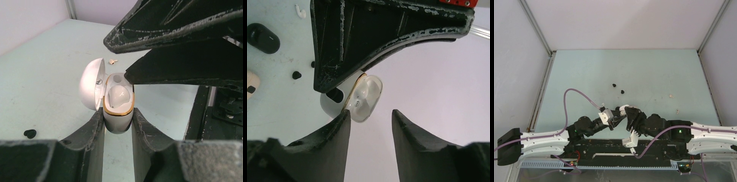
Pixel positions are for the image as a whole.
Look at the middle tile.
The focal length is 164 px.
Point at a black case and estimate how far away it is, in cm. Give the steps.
Pixel: (262, 38)
Edge pixels: (256, 47), (268, 29)
Span in pixels = √((268 − 256)² + (47 − 29)²) = 22 px
True span ≈ 3.8 cm
Depth = focal length × true span / span in pixels = 164 × 3.8 / 22 = 28.3 cm
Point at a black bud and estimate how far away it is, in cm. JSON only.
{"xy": [296, 75], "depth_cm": 41.8}
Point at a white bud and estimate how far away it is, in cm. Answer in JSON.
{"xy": [299, 11], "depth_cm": 35.3}
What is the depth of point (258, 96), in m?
0.340
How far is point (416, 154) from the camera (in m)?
0.066
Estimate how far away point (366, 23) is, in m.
0.113
